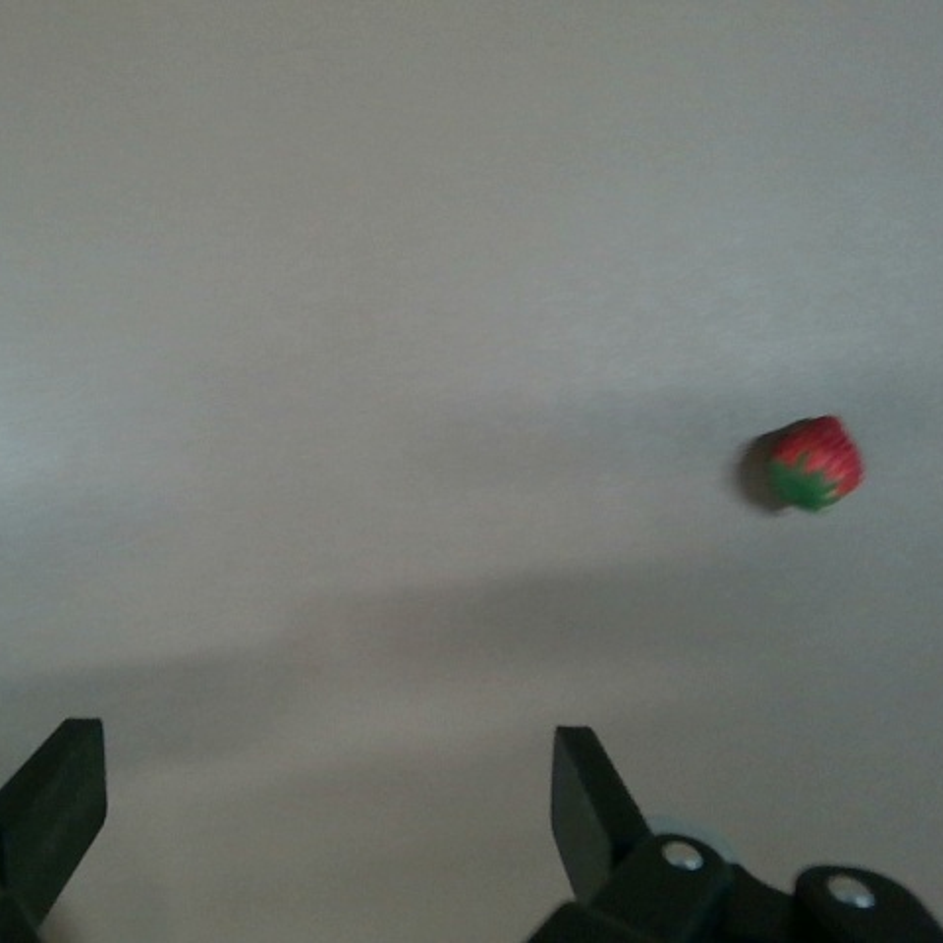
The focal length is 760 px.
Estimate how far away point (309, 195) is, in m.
0.29
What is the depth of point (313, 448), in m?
0.29
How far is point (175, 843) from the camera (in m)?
0.30
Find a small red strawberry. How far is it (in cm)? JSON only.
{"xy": [814, 462], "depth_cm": 27.2}
